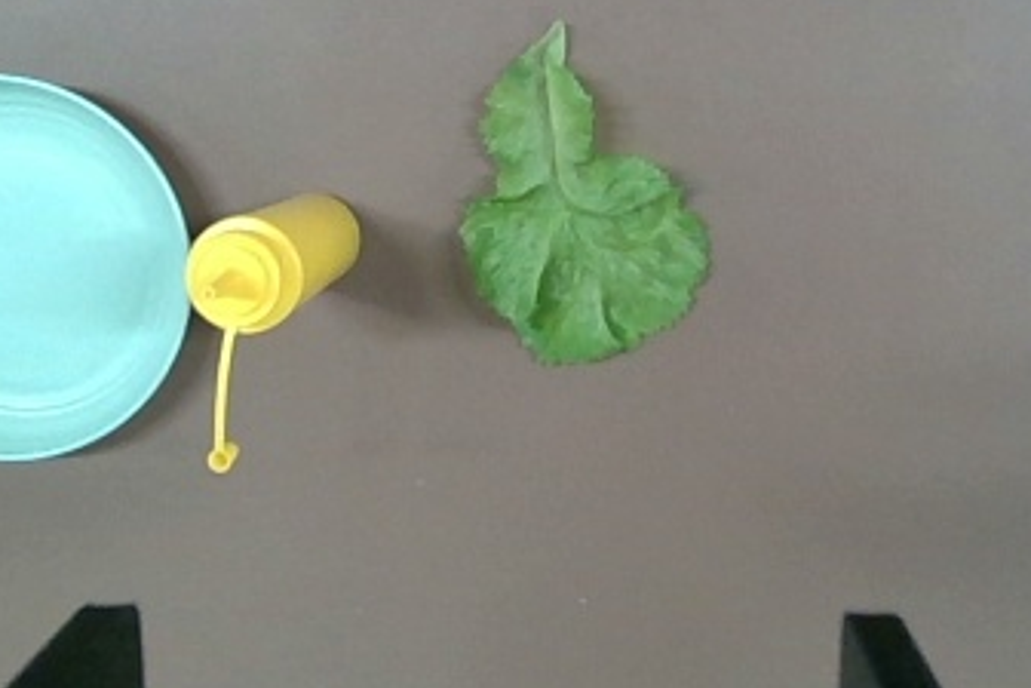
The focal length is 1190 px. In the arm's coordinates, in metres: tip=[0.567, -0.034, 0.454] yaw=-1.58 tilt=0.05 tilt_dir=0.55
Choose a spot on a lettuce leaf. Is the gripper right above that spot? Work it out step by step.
Lettuce leaf: at (584, 247)
Where the gripper would land: (573, 258)
Error right in the image ≈ 0.005 m
Error up in the image ≈ 0.006 m
Image right, in the arm's axes = (cos(yaw), sin(yaw)) = (cos(-1.58), sin(-1.58)) = (-0.009, -1.000)
Image up, in the arm's axes = (-sin(yaw), cos(yaw)) = (1.000, -0.009)
Move = error right * image right + error up * image up = 0.005 * (-0.009, -1.000) + 0.006 * (1.000, -0.009) = (0.006, -0.005) m
Target = tip + move = (0.567, -0.034) + (0.006, -0.005) = (0.573, -0.039) m
Distance to move = sqrt(0.006^2 + (-0.005)^2) = 0.008 m
Lined up (within 0.02 m)? 0.008 < 0.02, so yes
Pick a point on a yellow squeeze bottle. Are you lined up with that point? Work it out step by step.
Yellow squeeze bottle: at (256, 265)
Where the gripper would land: (573, 258)
Error right in the image ≈ -0.122 m
Error up in the image ≈ 0.016 m
Image right, in the arm's axes = (cos(yaw), sin(yaw)) = (cos(-1.58), sin(-1.58)) = (-0.009, -1.000)
Image up, in the arm's axes = (-sin(yaw), cos(yaw)) = (1.000, -0.009)
Move = error right * image right + error up * image up = -0.122 * (-0.009, -1.000) + 0.016 * (1.000, -0.009) = (0.017, 0.122) m
Target = tip + move = (0.567, -0.034) + (0.017, 0.122) = (0.584, 0.088) m
Distance to move = sqrt(0.017^2 + 0.122^2) = 0.123 m
Lined up (within 0.02 m)? 0.123 >= 0.02, so no
